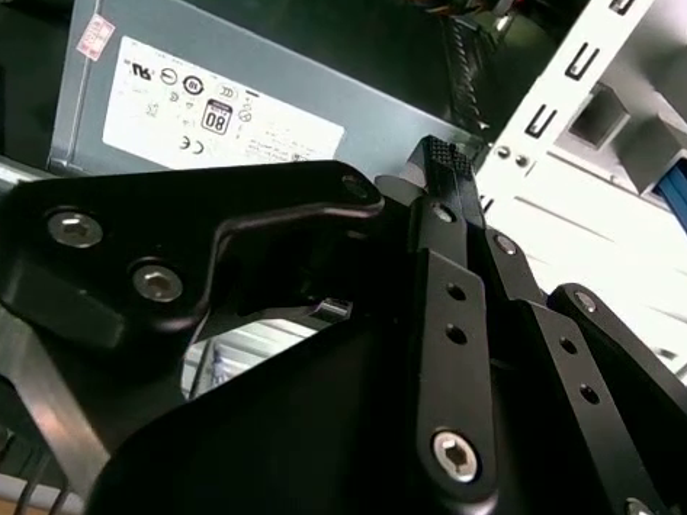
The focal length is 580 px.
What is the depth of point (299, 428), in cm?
6.8
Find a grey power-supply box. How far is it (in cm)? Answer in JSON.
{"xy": [225, 45], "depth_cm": 18.5}
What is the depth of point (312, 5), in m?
0.231
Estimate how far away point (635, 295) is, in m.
0.459
